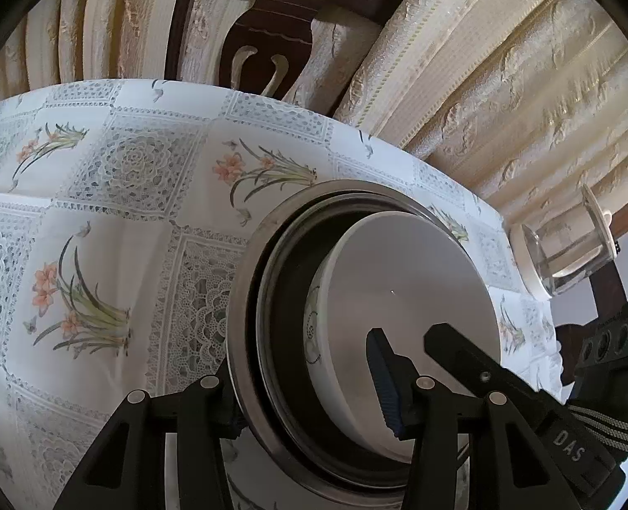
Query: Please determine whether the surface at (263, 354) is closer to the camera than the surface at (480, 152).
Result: Yes.
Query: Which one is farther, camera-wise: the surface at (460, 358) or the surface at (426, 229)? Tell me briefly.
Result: Probably the surface at (426, 229).
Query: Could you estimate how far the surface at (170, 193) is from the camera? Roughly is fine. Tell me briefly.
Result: Somewhere near 14 cm.
